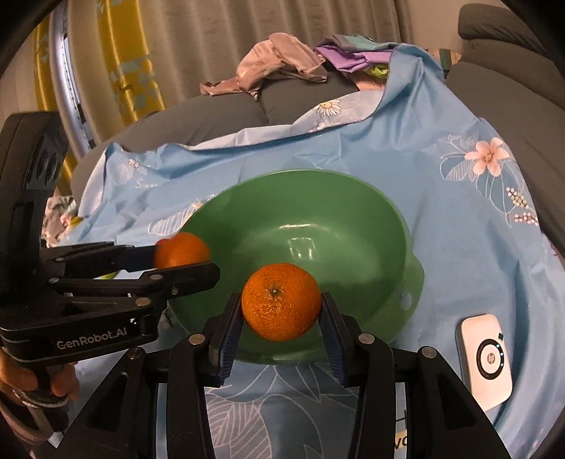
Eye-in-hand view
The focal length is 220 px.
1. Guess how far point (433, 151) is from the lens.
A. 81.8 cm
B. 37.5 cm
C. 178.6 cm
B. 37.5 cm
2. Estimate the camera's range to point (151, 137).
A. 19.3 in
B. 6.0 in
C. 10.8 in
A. 19.3 in
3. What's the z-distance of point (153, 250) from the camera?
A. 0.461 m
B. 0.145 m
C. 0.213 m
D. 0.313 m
B. 0.145 m
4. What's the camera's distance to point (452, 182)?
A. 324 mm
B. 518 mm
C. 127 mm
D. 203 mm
A. 324 mm
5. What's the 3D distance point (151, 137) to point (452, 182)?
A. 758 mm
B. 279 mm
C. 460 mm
A. 758 mm
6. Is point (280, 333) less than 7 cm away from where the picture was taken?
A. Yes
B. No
B. No
